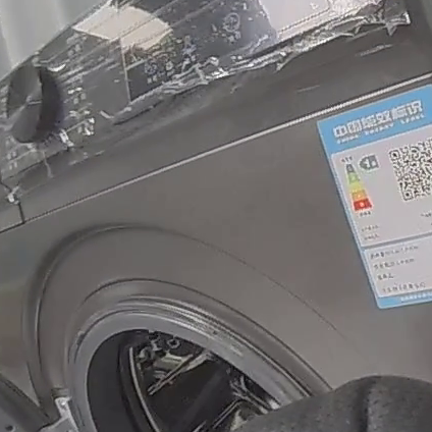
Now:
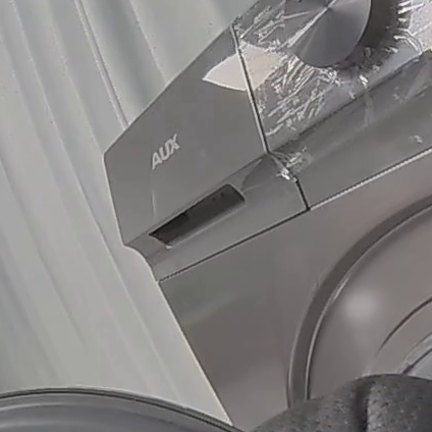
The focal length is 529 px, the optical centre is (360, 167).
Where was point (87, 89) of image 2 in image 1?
out of view
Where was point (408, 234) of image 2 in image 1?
[79, 250]
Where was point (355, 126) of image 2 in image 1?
[43, 177]
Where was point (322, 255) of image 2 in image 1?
[36, 253]
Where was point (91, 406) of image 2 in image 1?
out of view
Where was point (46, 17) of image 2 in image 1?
out of view
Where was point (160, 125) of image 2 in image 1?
out of view
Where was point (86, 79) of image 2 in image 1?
out of view
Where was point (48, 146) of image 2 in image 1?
out of view
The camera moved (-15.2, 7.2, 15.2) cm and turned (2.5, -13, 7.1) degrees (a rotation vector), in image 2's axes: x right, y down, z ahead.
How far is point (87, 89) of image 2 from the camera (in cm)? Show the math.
Match in image 1: out of view, so can't triangulate
Depth ≈ 129.4 cm
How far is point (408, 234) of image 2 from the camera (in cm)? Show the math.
Match in image 1: (79, 250)
Lens distortion: too large to triangulate
Depth ≈ 29.0 cm
